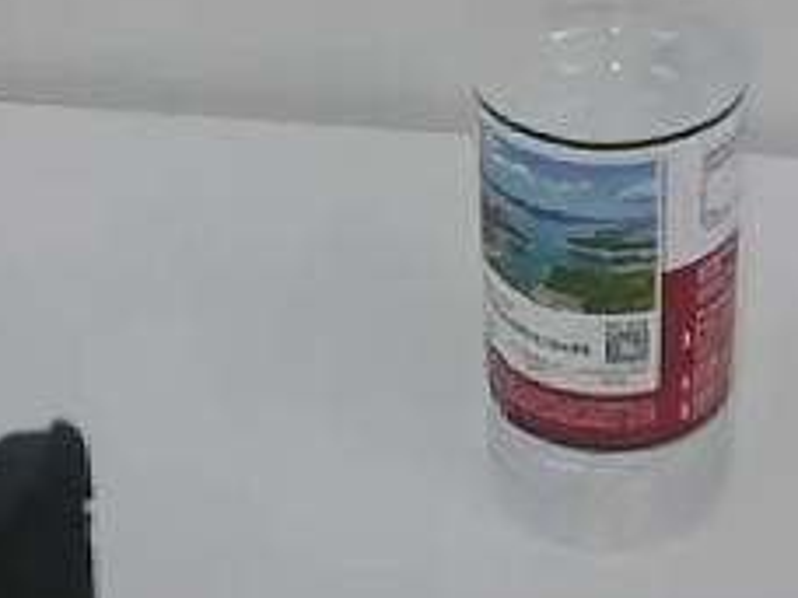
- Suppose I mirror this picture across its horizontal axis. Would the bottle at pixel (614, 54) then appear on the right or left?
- Right
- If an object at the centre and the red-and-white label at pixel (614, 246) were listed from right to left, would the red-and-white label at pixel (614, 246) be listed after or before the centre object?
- Before
